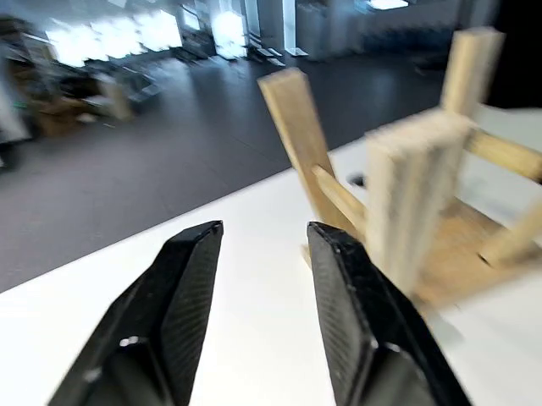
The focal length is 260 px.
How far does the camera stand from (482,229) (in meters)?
0.32

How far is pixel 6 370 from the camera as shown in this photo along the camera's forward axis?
11.24 inches

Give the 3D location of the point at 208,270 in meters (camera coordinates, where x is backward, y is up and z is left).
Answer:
(-0.082, -0.017, 0.020)

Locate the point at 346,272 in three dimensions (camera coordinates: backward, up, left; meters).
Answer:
(-0.063, -0.014, -0.019)

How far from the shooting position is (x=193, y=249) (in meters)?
0.07

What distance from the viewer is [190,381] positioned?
68 mm

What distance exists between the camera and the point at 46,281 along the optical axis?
39.3cm

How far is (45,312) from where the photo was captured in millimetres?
346

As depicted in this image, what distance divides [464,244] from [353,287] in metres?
0.32

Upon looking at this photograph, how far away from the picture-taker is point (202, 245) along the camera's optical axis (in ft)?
0.25

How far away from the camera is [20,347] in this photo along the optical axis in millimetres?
308

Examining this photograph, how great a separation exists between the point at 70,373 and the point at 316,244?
0.227 feet

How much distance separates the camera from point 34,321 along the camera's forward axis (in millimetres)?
335

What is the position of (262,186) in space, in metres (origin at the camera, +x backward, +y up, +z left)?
(-0.515, 0.061, 0.018)
